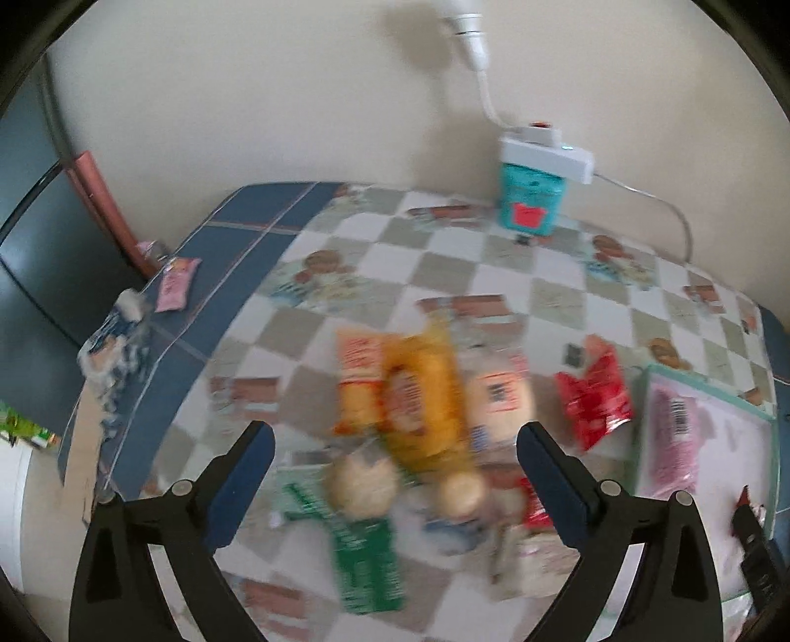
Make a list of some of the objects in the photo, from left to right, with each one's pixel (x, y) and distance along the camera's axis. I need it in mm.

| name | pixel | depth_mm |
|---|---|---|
| pink packet | [178, 272] | 363 |
| beige round object | [357, 488] | 184 |
| yellow snack bag | [360, 352] | 249 |
| green snack packet | [367, 574] | 163 |
| yellow snack bag | [423, 404] | 196 |
| beige round object | [459, 495] | 181 |
| beige round object | [499, 402] | 207 |
| teal box | [531, 199] | 314 |
| red snack packet | [536, 517] | 179 |
| clear plastic food package | [538, 565] | 155 |
| white power strip | [577, 164] | 259 |
| red snack packet | [597, 403] | 196 |

